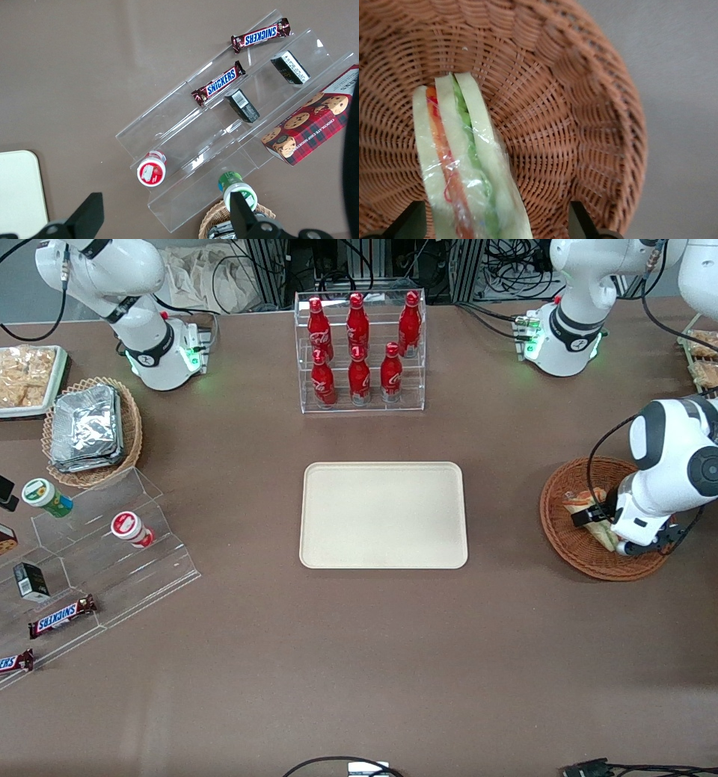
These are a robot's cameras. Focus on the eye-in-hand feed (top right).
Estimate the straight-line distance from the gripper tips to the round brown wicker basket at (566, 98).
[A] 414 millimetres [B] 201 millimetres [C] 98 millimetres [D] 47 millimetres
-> [C] 98 millimetres
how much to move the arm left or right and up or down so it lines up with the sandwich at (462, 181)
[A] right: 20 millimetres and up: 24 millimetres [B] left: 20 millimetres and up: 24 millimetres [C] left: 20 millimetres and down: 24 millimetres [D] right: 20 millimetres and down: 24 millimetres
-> [B] left: 20 millimetres and up: 24 millimetres
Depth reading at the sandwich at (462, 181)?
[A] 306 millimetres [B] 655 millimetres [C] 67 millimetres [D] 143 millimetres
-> [D] 143 millimetres
